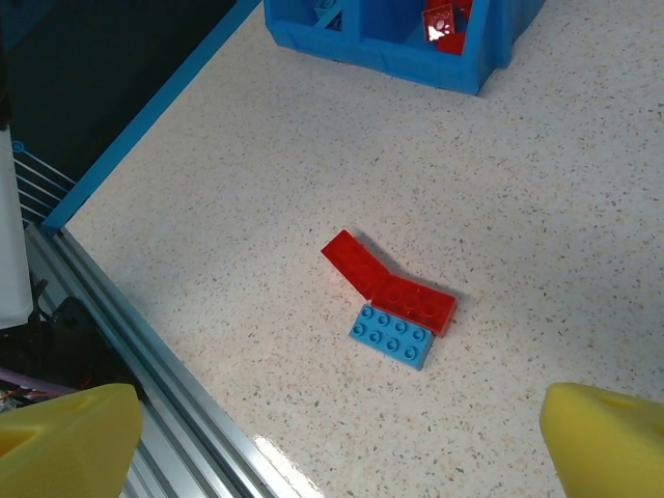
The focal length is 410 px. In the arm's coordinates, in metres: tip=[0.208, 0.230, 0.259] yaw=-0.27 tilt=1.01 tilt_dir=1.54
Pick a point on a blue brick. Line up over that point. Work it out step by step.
Blue brick: pixel (392, 335)
Where the gripper would land: (460, 451)
Offset right in the picture ≈ -0.039 m
Offset up in the picture ≈ 0.087 m
Picture right, in the arm's axes = (cos(yaw), sin(yaw)) = (cos(-0.27), sin(-0.27)) = (0.964, -0.267)
Picture up, in the arm's axes = (-sin(yaw), cos(yaw)) = (0.267, 0.964)
Move = offset right × picture right + offset up × picture up = -0.039 × (0.964, -0.267) + 0.087 × (0.267, 0.964) = (-0.014, 0.094) m
Goal = tip + move = (0.208, 0.230) + (-0.014, 0.094) = (0.194, 0.324) m
Length of the move = √((-0.014)² + 0.094²) = 0.095 m
Lined up to begin with (within 0.02 m)? 0.095 ≥ 0.02, so no
